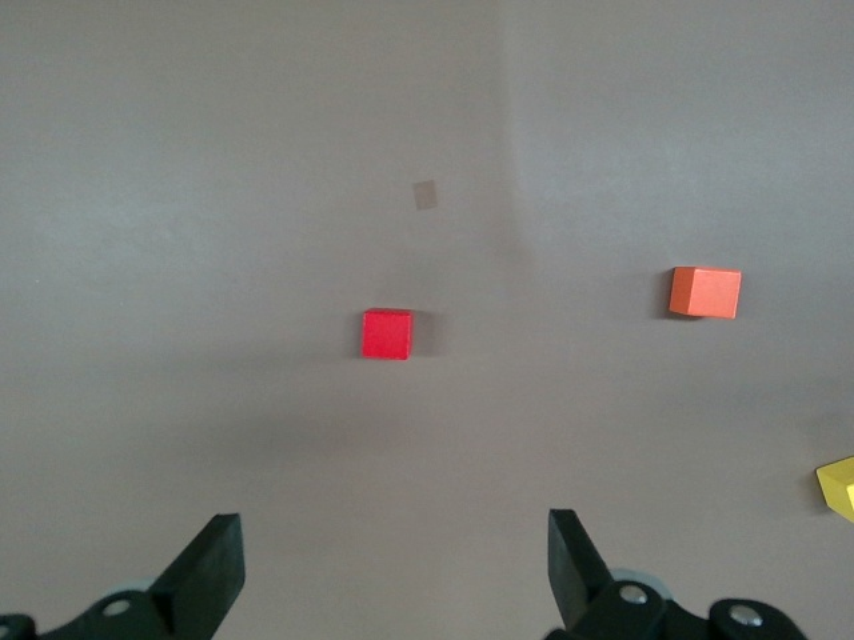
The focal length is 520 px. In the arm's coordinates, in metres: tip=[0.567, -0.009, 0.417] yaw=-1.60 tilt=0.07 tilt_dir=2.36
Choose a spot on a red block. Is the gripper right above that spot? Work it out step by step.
Red block: at (387, 327)
Going straight down, the gripper lands at: (439, 329)
Error right in the image ≈ -0.052 m
Error up in the image ≈ 0.009 m
Image right, in the arm's axes = (cos(yaw), sin(yaw)) = (cos(-1.60), sin(-1.60)) = (-0.029, -1.000)
Image up, in the arm's axes = (-sin(yaw), cos(yaw)) = (1.000, -0.029)
Move = error right * image right + error up * image up = -0.052 * (-0.029, -1.000) + 0.009 * (1.000, -0.029) = (0.011, 0.052) m
Target = tip + move = (0.567, -0.009) + (0.011, 0.052) = (0.578, 0.043) m
Length of the move = sqrt(0.011^2 + 0.052^2) = 0.053 m
Lined up (within 0.02 m)? 0.053 >= 0.02, so no
